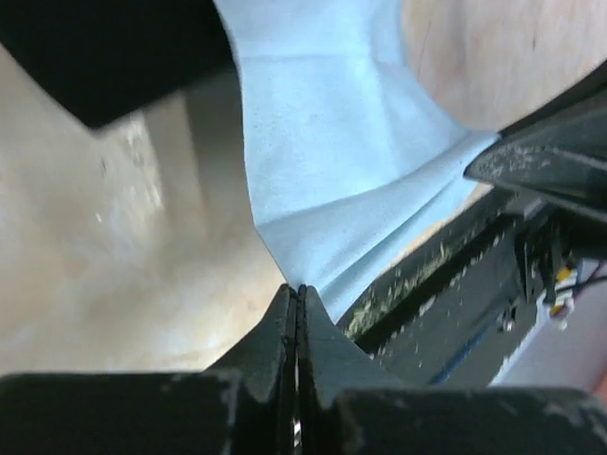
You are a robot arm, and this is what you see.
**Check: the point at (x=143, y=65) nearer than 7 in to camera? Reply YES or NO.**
YES

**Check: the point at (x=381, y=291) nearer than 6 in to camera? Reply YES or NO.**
NO

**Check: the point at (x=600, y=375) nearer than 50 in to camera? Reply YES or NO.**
YES

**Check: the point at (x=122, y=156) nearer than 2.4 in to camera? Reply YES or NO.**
NO

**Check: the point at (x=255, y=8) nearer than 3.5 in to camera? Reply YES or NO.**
NO

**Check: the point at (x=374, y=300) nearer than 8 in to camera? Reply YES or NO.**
NO

